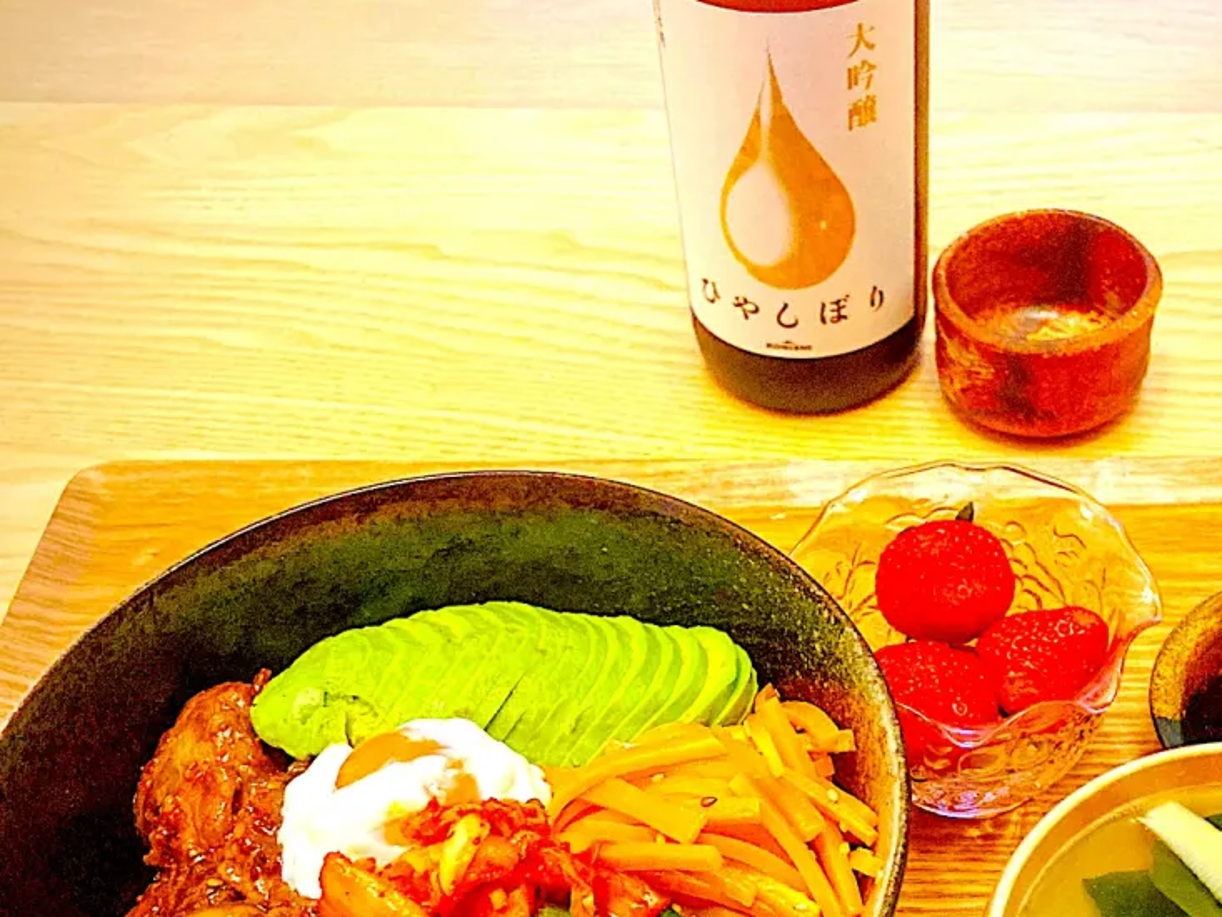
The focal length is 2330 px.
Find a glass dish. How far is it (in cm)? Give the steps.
Pixel: (1044, 577)
Edges: (932, 466), (1064, 777)
Apparent size = √((1064 - 932)² + (777 - 466)²) = 338 px
True size ≈ 8.1 cm
Depth = focal length × true size / apparent size = 2330 × 8.1 / 338 = 55.8 cm
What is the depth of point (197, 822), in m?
0.49
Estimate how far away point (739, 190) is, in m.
0.58
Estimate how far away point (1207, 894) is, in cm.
46.2
